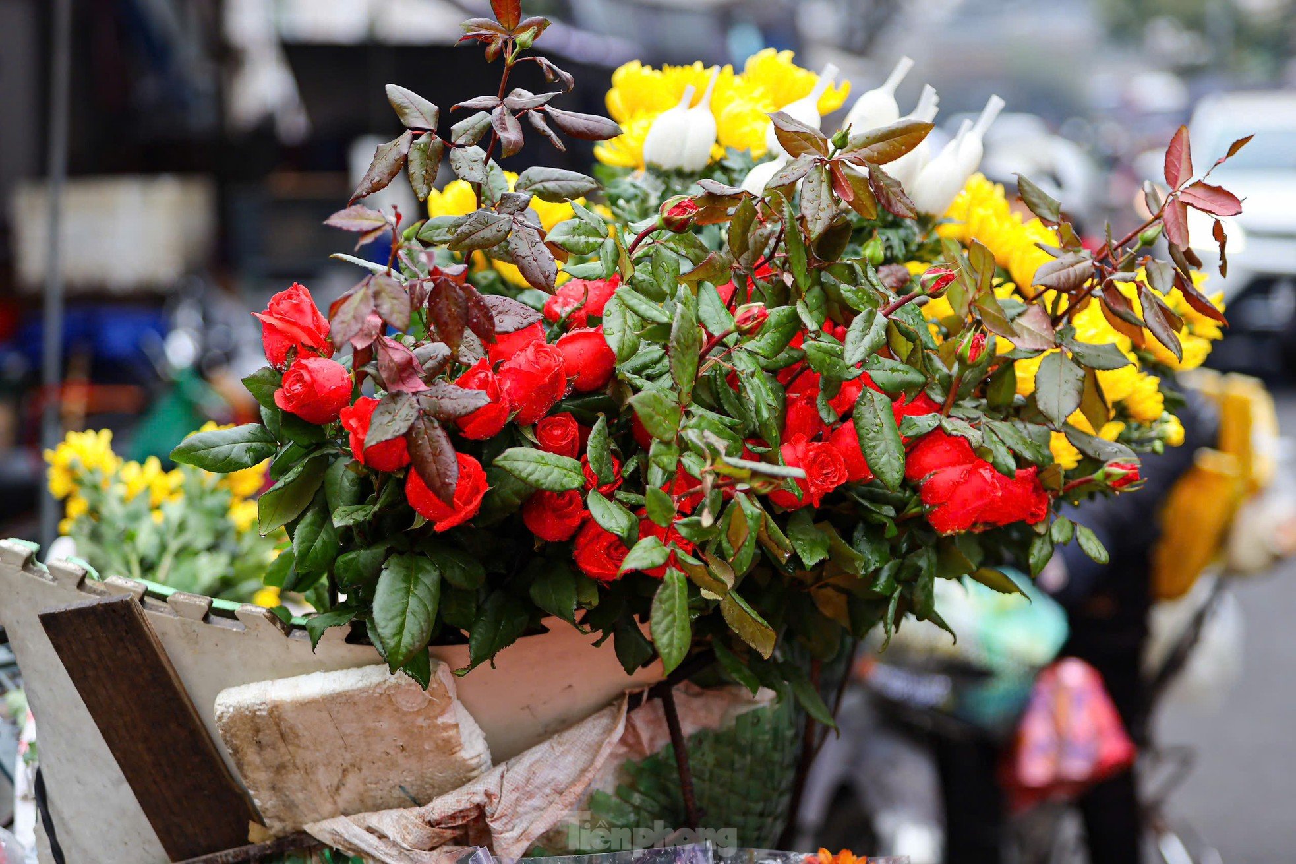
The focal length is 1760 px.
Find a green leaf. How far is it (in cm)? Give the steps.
Pixel: (406, 606)
Edge pixels: (394, 671), (412, 554)
Size in pixels = sqrt((412 - 394)**2 + (671 - 554)**2) = 118 px
Actual size ~ 6.8 cm
Distance from the camera = focal length * actual size / size in pixels = 1760 * 6.8 / 118 = 101.4 cm
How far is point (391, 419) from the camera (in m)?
0.951
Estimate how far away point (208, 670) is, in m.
1.109
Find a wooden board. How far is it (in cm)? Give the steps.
Pixel: (151, 725)
Edge pixels: (78, 603), (221, 850)
Size in pixels = sqrt((221 - 78)**2 + (850 - 603)**2) = 285 px
Actual size ~ 18.0 cm
Distance from the camera = focal length * actual size / size in pixels = 1760 * 18.0 / 285 = 111.2 cm
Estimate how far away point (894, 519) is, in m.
1.095
